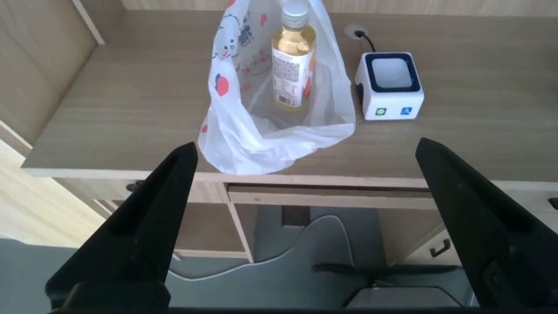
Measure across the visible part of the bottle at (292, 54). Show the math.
Physical size ≈ 6.4 cm
Edge pixels: (273, 54), (314, 56)
Size in pixels = √((314 - 273)² + (56 - 54)²) = 41 px
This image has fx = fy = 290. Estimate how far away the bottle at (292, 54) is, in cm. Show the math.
Depth = focal length · physical size / size in pixels = 290 · 6.4 / 41 = 45.3 cm
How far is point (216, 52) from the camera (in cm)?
38.4
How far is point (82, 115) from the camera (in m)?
0.53
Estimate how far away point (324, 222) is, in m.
1.16
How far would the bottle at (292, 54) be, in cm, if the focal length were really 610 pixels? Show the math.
Depth = focal length · physical size / size in pixels = 610 · 6.4 / 41 = 95.2 cm
